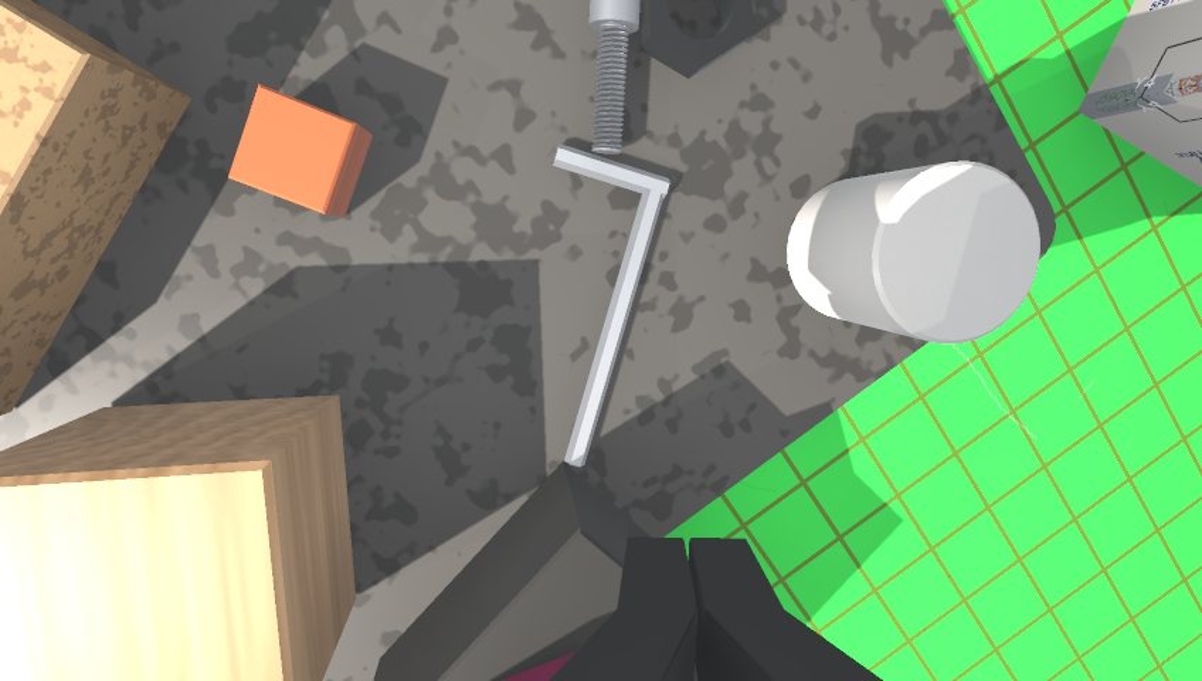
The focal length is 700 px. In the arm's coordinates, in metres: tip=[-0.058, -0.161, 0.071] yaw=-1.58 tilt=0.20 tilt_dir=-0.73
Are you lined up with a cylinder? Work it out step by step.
Cylinder: pixel (917, 250)
Going straight down, the gripper lands at: (615, 444)
Offset right in the image ~ 0.057 m
Offset up in the image ~ 0.055 m
Image right, in the arm's axes = (cos(yaw), sin(yaw)) = (cos(-1.58), sin(-1.58)) = (-0.009, -1.000)
Image up, in the arm's axes = (-sin(yaw), cos(yaw)) = (1.000, -0.009)
Move = offset right * image right + offset up * image up = 0.057 * (-0.009, -1.000) + 0.055 * (1.000, -0.009) = (0.054, -0.057) m
New position = tip + move = (-0.058, -0.161) + (0.054, -0.057) = (-0.004, -0.218) m
Length of the move = sqrt(0.054**2 + (-0.057)**2) = 0.079 m
Lined up (within 0.02 m)? 0.079 >= 0.02, so no
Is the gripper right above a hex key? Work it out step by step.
Hex key: pixel (624, 284)
Going straight down, the gripper lands at: (615, 444)
Offset right in the image ~ 0.001 m
Offset up in the image ~ 0.045 m
Image right, in the arm's axes = (cos(yaw), sin(yaw)) = (cos(-1.58), sin(-1.58)) = (-0.009, -1.000)
Image up, in the arm's axes = (-sin(yaw), cos(yaw)) = (1.000, -0.009)
Move = offset right * image right + offset up * image up = 0.001 * (-0.009, -1.000) + 0.045 * (1.000, -0.009) = (0.045, -0.001) m
New position = tip + move = (-0.058, -0.161) + (0.045, -0.001) = (-0.013, -0.162) m
Length of the move = sqrt(0.045**2 + (-0.001)**2) = 0.045 m
Lined up (within 0.02 m)? 0.045 >= 0.02, so no
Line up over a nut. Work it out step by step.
Nut: pixel (689, 50)
Going straight down, the gripper lands at: (615, 444)
Offset right in the image ~ 0.015 m
Offset up in the image ~ 0.102 m
Image right, in the arm's axes = (cos(yaw), sin(yaw)) = (cos(-1.58), sin(-1.58)) = (-0.009, -1.000)
Image up, in the arm's axes = (-sin(yaw), cos(yaw)) = (1.000, -0.009)
Move = offset right * image right + offset up * image up = 0.015 * (-0.009, -1.000) + 0.102 * (1.000, -0.009) = (0.102, -0.016) m
New position = tip + move = (-0.058, -0.161) + (0.102, -0.016) = (0.044, -0.177) m
Length of the move = sqrt(0.102**2 + (-0.016)**2) = 0.103 m
Lined up before moving (within 0.02 m)? 0.103 >= 0.02, so no
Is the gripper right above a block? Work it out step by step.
Block: pixel (177, 544)
Going straight down, the gripper lands at: (615, 444)
Offset right in the image ~ -0.090 m
Offset up in the image ~ 0.000 m
Image right, in the arm's axes = (cos(yaw), sin(yaw)) = (cos(-1.58), sin(-1.58)) = (-0.009, -1.000)
Image up, in the arm's axes = (-sin(yaw), cos(yaw)) = (1.000, -0.009)
Move = offset right * image right + offset up * image up = -0.090 * (-0.009, -1.000) + 0.000 * (1.000, -0.009) = (0.001, 0.090) m
New position = tip + move = (-0.058, -0.161) + (0.001, 0.090) = (-0.057, -0.071) m
Length of the move = sqrt(0.001**2 + 0.090**2) = 0.090 m
Lined up (within 0.02 m)? 0.090 >= 0.02, so no
